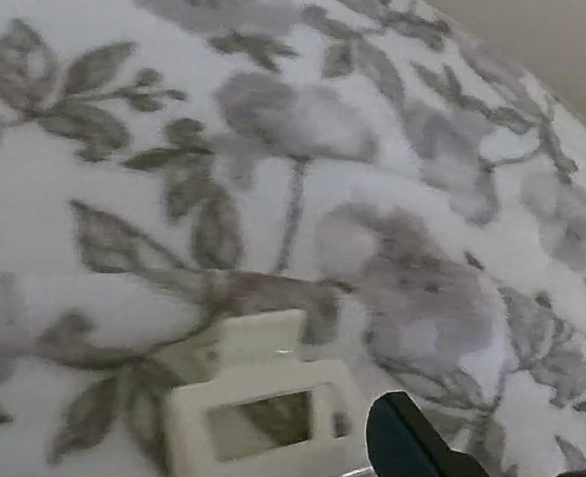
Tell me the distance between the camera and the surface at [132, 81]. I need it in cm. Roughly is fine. Approximately 19 cm.
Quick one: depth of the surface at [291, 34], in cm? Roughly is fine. About 24 cm.
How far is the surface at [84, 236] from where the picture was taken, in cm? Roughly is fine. It's 16 cm away.
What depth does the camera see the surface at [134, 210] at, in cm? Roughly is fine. I'd estimate 17 cm.
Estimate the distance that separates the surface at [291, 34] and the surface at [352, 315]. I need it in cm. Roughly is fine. 14 cm or so.
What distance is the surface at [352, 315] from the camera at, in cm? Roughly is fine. Maybe 17 cm.
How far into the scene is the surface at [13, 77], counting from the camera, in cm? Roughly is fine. About 17 cm.
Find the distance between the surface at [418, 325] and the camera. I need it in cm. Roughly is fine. The surface at [418, 325] sits about 18 cm away.
